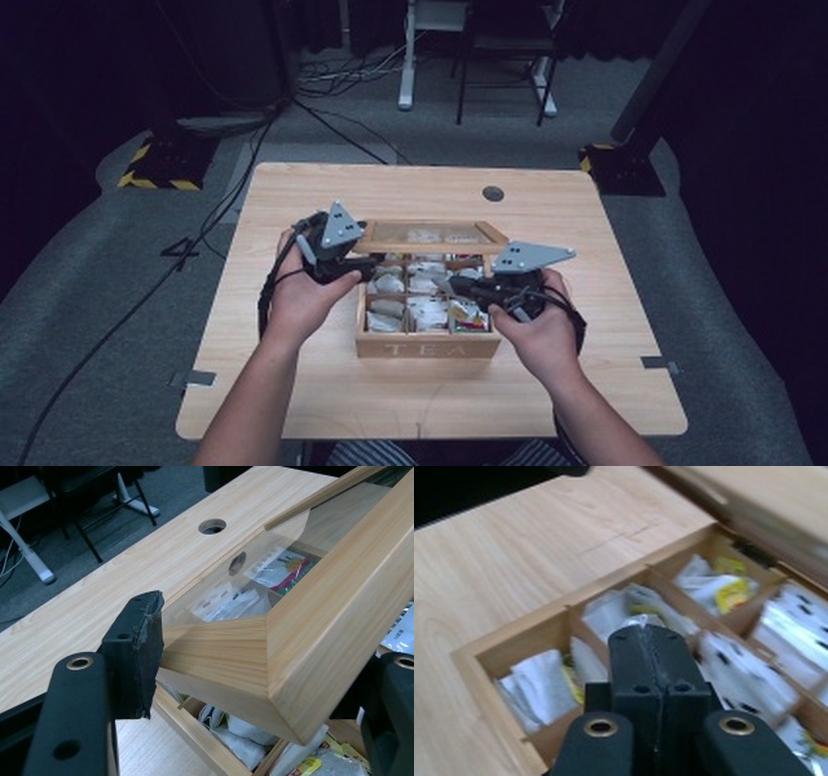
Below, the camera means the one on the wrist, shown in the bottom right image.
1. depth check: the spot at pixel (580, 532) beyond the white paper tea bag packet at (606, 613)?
Yes
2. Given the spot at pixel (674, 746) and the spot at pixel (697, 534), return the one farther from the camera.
The spot at pixel (697, 534) is deeper.
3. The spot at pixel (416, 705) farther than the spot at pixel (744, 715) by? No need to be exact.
The gap is 23 centimeters.
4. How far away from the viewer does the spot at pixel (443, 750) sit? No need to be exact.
Around 28 centimeters.
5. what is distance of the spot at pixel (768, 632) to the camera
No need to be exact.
The spot at pixel (768, 632) sits about 26 centimeters away.
